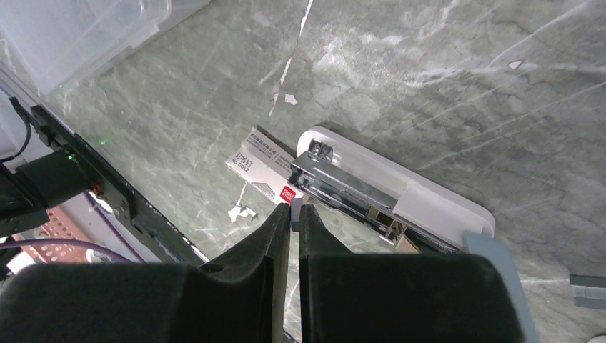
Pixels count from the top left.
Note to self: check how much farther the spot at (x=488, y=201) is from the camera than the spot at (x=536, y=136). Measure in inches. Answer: Around 0.9 inches.
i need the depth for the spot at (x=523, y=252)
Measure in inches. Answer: Around 5.6 inches.
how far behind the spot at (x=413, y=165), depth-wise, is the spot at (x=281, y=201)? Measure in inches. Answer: Around 1.4 inches.
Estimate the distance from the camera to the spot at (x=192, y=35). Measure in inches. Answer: Around 7.5 inches.
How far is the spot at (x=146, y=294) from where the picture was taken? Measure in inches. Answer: Around 1.2 inches.
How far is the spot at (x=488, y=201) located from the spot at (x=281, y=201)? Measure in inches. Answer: Around 4.3 inches.
